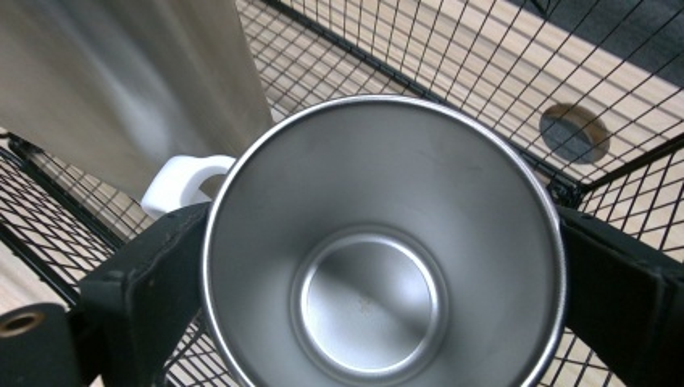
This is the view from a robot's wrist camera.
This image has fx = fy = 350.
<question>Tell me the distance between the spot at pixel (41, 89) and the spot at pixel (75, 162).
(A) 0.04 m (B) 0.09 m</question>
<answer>A</answer>
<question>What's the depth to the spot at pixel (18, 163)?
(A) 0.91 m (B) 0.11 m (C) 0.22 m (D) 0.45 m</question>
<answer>C</answer>
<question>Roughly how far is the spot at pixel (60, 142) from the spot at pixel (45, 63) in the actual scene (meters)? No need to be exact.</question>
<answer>0.04 m</answer>
